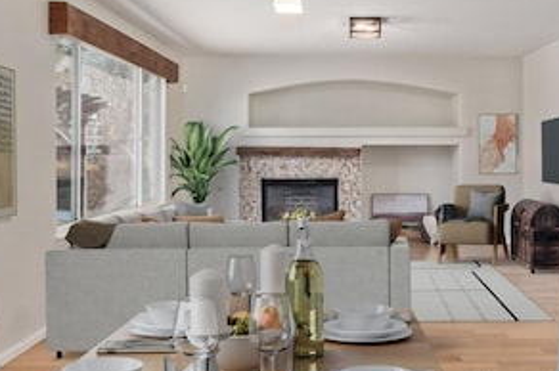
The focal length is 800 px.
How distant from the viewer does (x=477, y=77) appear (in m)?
9.53

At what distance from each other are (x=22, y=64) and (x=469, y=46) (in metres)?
5.21

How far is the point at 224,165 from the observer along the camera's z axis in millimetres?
9490

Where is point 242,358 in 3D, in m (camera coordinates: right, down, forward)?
(-0.08, 0.36, 1.70)

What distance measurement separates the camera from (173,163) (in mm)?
8911

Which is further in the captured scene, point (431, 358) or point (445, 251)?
point (445, 251)

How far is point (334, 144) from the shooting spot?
9722 millimetres

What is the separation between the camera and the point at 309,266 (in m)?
1.79

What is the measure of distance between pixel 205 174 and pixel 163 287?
14.9ft

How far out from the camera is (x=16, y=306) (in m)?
4.92

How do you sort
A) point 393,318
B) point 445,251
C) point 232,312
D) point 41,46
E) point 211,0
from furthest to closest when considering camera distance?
point 445,251 → point 211,0 → point 41,46 → point 393,318 → point 232,312

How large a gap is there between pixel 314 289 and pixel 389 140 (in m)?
8.04

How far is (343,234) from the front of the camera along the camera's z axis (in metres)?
4.65

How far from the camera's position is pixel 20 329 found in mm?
4968

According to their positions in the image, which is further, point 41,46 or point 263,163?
point 263,163

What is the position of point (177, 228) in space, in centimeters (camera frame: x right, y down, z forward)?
(-58, 24, 466)

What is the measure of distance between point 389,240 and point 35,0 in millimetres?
2682

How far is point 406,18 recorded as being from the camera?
6.89m

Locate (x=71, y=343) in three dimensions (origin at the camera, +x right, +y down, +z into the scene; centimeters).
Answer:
(-118, 90, 472)

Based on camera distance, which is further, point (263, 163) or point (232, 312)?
point (263, 163)

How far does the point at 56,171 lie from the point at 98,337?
147 centimetres

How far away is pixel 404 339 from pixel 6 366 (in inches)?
129

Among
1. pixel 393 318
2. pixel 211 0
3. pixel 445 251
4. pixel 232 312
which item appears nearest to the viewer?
pixel 232 312
